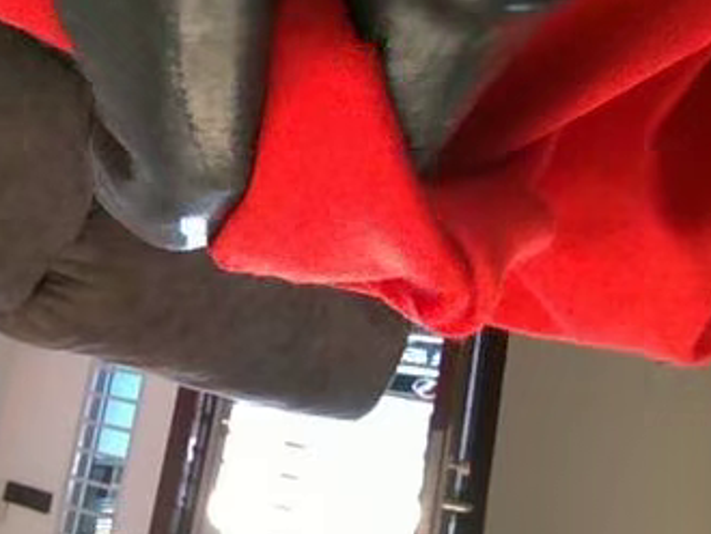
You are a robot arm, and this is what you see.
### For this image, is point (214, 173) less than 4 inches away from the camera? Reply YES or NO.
YES

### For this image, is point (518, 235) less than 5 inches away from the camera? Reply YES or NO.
YES

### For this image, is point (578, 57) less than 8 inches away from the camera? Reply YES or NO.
YES

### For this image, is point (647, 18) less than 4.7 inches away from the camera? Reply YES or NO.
YES

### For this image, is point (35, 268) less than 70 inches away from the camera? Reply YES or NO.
YES

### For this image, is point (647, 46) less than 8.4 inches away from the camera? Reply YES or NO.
YES

